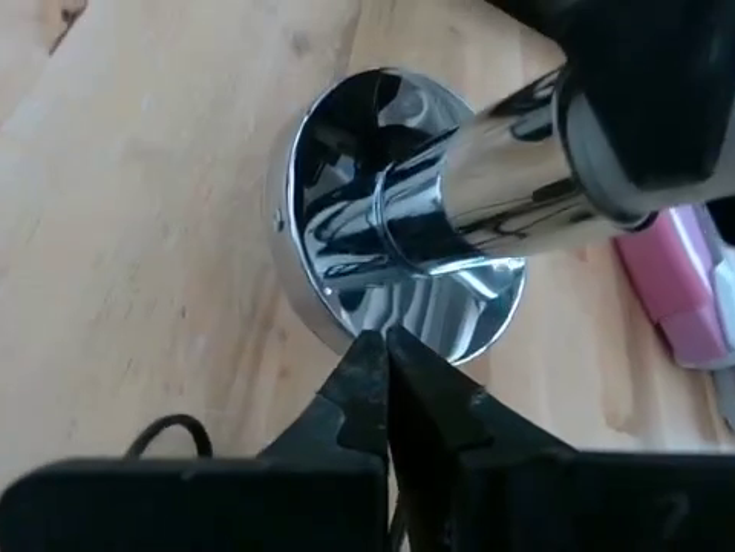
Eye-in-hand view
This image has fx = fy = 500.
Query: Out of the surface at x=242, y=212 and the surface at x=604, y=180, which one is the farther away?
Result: surface at x=242, y=212
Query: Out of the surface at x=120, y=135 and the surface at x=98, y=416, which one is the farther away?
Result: surface at x=120, y=135
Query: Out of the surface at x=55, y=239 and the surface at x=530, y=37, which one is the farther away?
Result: surface at x=530, y=37
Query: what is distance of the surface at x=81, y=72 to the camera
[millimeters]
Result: 210
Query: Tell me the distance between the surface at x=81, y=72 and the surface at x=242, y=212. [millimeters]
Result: 94
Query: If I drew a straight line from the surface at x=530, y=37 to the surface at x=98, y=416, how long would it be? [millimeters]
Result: 400
